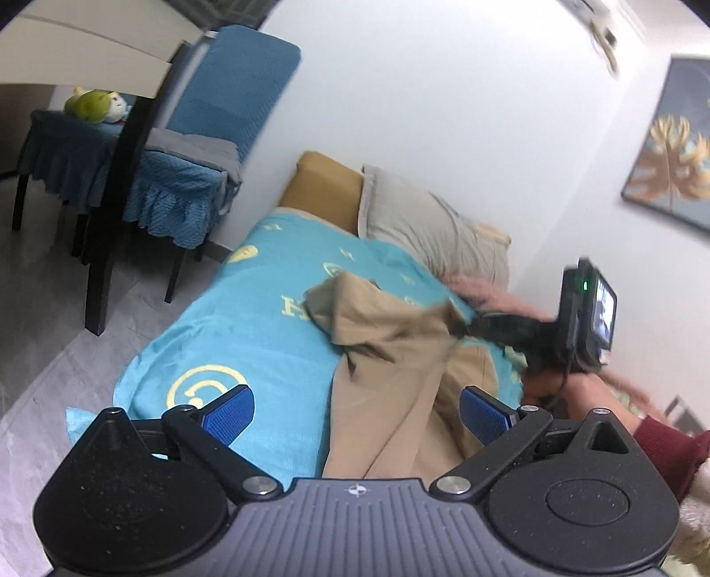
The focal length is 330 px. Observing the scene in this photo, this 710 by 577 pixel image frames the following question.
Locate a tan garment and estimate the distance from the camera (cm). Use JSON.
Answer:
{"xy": [390, 356], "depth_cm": 41.2}

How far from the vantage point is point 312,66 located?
3.163 feet

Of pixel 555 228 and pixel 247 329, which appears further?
pixel 555 228

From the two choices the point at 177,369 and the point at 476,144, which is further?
the point at 476,144

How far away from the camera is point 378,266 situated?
2.828 ft

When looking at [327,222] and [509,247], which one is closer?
[327,222]

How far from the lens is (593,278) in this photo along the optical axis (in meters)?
0.229

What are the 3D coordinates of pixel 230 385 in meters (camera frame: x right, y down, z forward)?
(-0.116, 0.068, 0.283)

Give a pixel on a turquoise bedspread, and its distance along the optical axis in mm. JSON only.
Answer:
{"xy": [248, 328], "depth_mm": 366}

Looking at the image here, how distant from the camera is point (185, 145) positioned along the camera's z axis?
31.92 inches

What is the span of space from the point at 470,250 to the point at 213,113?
107.0 cm

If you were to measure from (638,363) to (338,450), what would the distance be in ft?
3.491

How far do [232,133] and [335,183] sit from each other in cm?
43.9

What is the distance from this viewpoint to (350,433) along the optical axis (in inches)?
11.44

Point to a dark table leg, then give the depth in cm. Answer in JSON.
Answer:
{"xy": [116, 199], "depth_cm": 53.3}

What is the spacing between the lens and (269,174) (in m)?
1.140

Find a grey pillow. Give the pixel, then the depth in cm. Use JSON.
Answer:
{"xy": [435, 221], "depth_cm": 109.8}

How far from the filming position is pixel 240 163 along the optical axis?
101.7cm

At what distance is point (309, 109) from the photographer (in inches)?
41.01

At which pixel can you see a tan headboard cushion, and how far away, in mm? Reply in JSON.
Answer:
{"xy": [325, 190], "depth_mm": 1044}

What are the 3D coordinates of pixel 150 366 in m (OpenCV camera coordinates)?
(-0.217, 0.058, 0.296)

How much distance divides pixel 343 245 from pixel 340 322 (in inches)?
19.12
